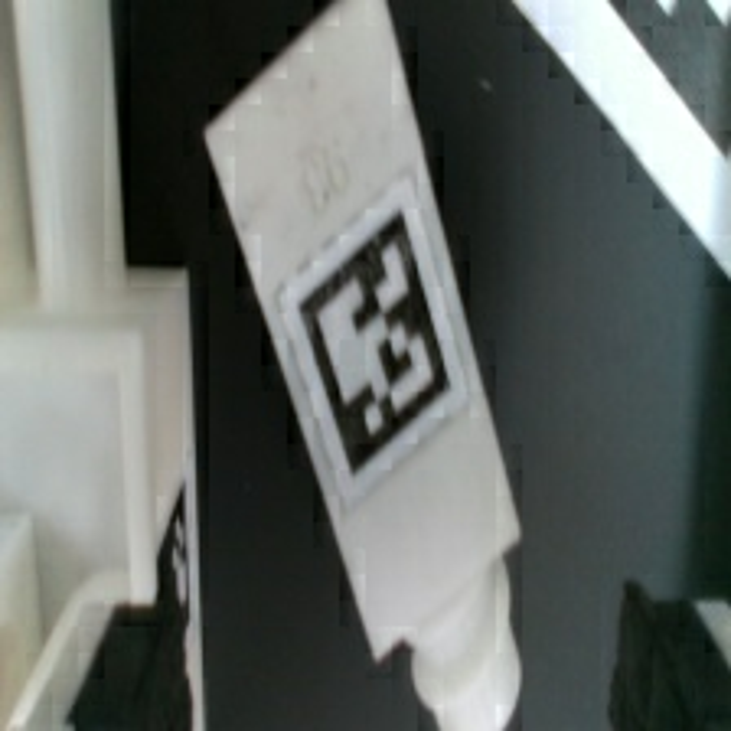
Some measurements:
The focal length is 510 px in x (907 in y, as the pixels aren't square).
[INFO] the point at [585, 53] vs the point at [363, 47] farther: The point at [585, 53]
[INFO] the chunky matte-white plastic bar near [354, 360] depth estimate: 8.7 cm
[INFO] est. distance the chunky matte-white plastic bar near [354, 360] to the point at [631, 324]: 7.5 cm
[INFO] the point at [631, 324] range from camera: 12.3 cm
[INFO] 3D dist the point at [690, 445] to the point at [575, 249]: 4.3 cm
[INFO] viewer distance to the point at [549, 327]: 12.2 cm
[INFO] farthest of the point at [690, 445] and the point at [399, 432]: The point at [690, 445]
